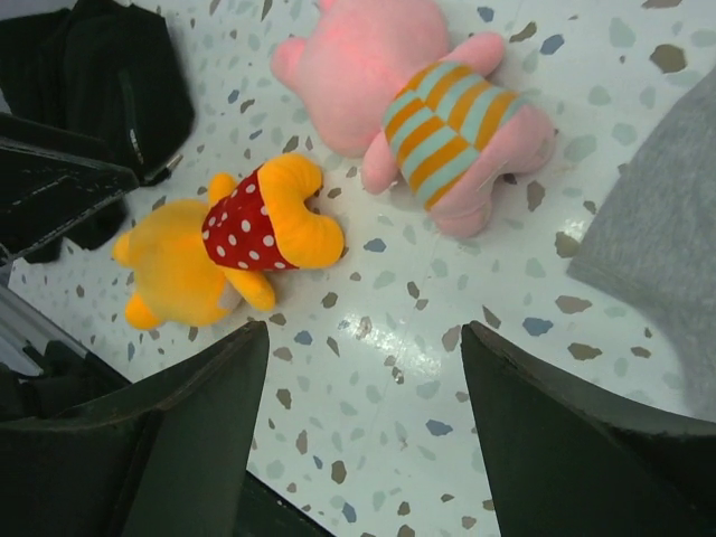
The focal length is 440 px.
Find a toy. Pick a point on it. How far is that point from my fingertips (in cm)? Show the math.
Where the fingertips would meet: at (362, 328), depth ≈ 14.9 cm
Toy: at (382, 84), depth ≈ 27.0 cm
Forward = object depth - fingertip depth = 27.0 - 14.9 = 12.1 cm
Right of the fingertips ≈ 1.1 cm
Down from the fingertips ≈ -13.5 cm
Total distance = √(forward² + right² + down²) = √(12.1² + 1.1² + (-13.5)²) = 18.2 cm
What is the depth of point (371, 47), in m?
0.270
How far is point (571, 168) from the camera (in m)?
0.290
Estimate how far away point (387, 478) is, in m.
0.339
